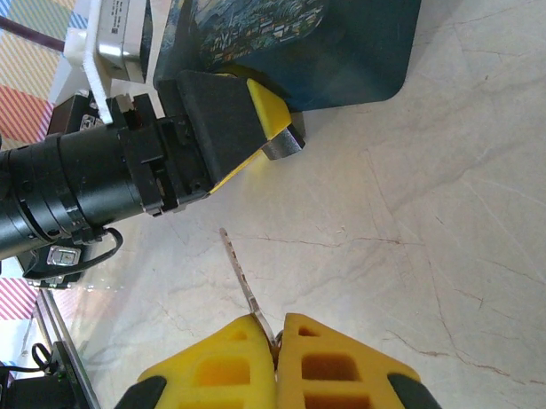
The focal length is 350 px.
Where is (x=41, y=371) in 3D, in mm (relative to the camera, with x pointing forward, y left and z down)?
(507, 344, 248)

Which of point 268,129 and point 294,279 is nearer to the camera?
point 268,129

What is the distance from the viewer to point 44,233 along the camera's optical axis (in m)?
0.180

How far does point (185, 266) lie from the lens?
321 millimetres

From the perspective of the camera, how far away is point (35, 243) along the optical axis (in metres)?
0.182

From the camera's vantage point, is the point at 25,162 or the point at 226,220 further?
the point at 226,220

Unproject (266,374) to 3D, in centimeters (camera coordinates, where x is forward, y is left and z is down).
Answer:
(6.3, 0.1, 3.1)

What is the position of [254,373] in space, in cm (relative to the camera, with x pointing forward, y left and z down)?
(6.5, 0.4, 3.2)

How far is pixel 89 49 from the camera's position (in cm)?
18.5

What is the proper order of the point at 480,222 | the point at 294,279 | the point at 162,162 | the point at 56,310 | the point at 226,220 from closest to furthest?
the point at 480,222, the point at 162,162, the point at 294,279, the point at 226,220, the point at 56,310

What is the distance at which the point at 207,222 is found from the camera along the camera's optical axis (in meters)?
0.309

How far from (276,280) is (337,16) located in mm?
160

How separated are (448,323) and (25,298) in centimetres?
79.7

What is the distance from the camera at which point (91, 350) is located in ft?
1.448

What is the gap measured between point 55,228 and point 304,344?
0.162m

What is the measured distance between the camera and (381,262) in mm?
184

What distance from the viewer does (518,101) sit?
6.02 inches

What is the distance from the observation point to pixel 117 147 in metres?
0.181

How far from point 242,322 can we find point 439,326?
11.3cm

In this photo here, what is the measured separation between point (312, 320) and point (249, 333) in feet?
0.054

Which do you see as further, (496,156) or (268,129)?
(268,129)

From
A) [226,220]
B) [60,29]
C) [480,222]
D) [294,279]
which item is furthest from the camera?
[60,29]

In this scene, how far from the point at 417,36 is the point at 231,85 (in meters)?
0.108
